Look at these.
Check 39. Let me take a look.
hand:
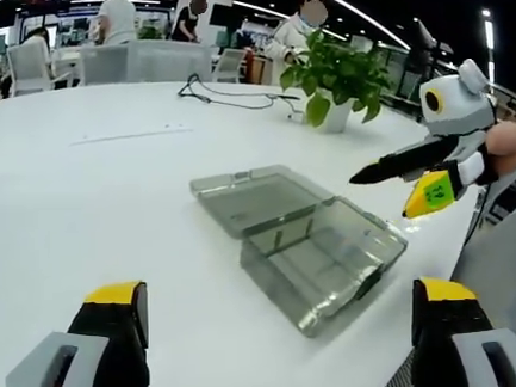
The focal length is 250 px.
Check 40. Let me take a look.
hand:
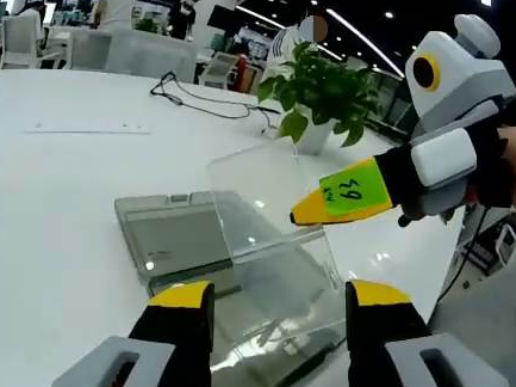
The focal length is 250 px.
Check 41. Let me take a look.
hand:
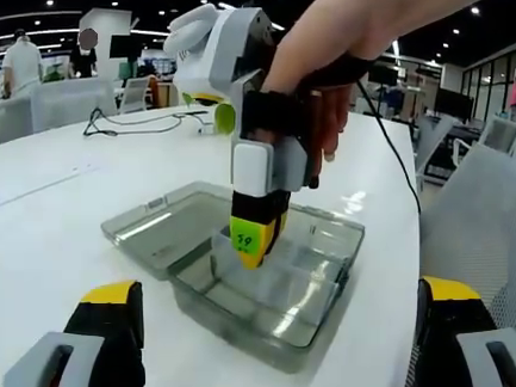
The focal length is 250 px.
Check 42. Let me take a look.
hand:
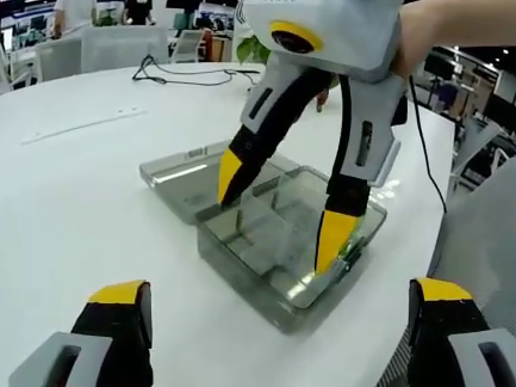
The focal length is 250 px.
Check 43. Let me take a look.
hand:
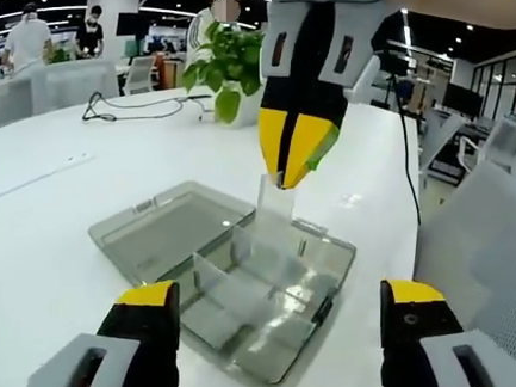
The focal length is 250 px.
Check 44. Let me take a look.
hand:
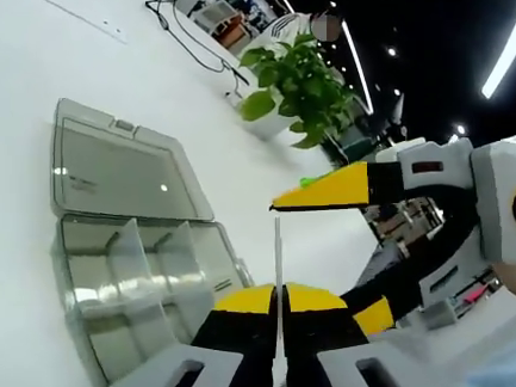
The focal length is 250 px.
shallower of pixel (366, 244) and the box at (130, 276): The box at (130, 276)
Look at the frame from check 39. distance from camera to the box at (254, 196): 32.6cm
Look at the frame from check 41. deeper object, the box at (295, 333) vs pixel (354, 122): Pixel (354, 122)
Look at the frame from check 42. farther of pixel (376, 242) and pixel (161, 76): Pixel (161, 76)
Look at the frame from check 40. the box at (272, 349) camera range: 19.3cm
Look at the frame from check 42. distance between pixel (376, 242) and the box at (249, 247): 15.0cm
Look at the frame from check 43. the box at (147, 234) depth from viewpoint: 24.6cm
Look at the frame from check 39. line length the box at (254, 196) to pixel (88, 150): 33.2cm
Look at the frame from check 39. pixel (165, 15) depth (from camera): 418.7cm
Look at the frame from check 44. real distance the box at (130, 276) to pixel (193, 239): 9.0cm
